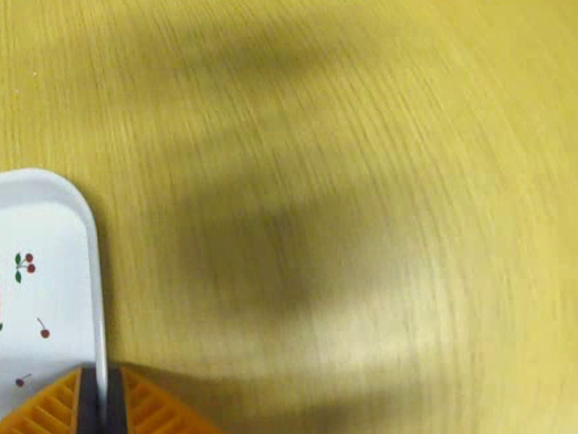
Camera distance of the yellow wooden table @ column 306, row 105, in mm? No need to be exact.

170 millimeters

Could you estimate how far the white square plate @ column 44, row 237 is from the camera, in mm? No need to be exact.

152 millimeters

Along the viewing direction, how far away is the spot at pixel column 225, row 253, in mm? No need to be exact.

158 millimeters

What's the range from the camera to the spot at pixel column 288, row 303, in mm? No need to be exact.

156 millimeters

What depth would a depth sensor at the camera report for the spot at pixel column 329, row 296, in mm? No need to be exact.

157 millimeters

In the actual world, the yellow wooden table @ column 306, row 105 is how far from the white square plate @ column 44, row 237, in mm? No need to be exact.

123 millimeters

Checking: how far is the spot at pixel column 369, row 329 from my camera right now, in mm? No need to be exact.

156 millimeters

